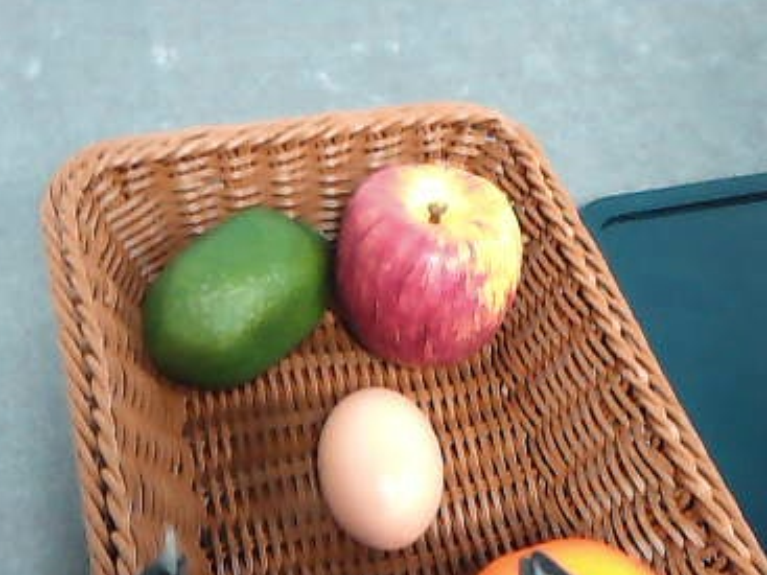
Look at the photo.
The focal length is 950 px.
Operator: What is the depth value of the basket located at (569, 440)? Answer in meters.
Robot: 0.353 m
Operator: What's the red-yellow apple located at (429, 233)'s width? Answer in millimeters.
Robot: 67 mm
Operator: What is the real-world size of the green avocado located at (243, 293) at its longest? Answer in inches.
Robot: 3.1 in
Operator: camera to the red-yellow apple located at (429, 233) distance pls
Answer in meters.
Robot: 0.335 m
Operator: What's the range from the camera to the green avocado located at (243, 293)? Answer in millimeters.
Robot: 336 mm
